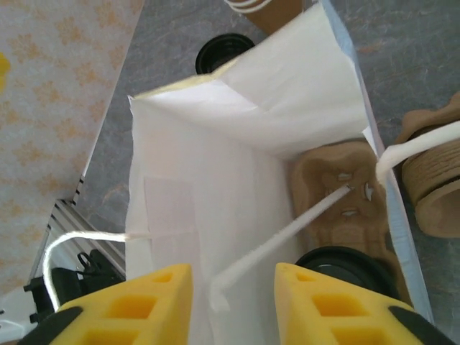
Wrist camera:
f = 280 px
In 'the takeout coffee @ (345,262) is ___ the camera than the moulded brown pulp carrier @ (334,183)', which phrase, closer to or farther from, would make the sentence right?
Closer to
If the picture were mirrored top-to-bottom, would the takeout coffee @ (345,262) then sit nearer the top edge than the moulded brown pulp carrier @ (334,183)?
Yes
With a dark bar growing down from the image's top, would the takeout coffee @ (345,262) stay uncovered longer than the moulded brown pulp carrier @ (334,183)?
Yes
